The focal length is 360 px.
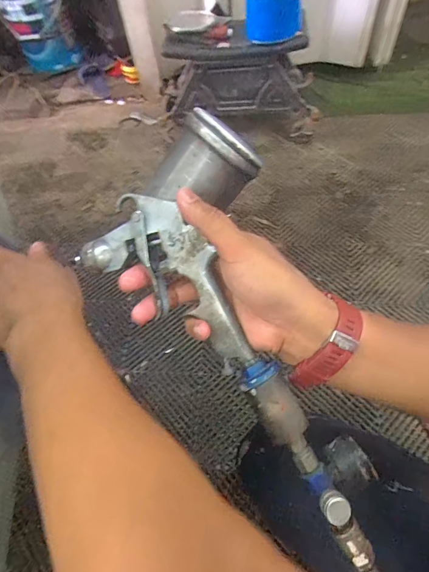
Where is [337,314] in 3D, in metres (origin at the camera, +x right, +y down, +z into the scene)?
(0.091, 0.021, 0.265)

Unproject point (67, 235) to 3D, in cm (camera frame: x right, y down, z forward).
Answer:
(-48.3, -16.5, 117.3)

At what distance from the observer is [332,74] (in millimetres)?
1458

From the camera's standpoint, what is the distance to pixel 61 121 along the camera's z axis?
152.3cm

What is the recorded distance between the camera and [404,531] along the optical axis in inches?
16.20

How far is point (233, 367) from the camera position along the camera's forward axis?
0.303 meters

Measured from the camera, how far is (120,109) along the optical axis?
1.570 meters

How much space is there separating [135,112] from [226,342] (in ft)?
5.017

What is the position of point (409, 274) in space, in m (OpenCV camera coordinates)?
(0.555, -0.032, 1.016)

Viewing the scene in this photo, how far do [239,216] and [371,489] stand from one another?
2.801 feet

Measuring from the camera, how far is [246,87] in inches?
46.59

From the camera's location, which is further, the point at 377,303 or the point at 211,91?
the point at 211,91

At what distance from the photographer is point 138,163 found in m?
1.349

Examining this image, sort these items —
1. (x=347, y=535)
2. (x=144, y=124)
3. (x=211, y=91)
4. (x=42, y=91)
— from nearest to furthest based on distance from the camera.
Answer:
(x=347, y=535)
(x=211, y=91)
(x=144, y=124)
(x=42, y=91)

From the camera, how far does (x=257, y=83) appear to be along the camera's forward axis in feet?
3.887

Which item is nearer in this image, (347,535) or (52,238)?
(347,535)

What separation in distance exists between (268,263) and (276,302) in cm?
2.8

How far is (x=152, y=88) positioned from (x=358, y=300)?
3.806ft

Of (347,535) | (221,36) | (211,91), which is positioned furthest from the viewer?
(211,91)

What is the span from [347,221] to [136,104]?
1034 millimetres

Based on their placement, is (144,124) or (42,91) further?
(42,91)

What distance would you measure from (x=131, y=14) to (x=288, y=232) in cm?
95.2

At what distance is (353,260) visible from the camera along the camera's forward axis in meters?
1.036
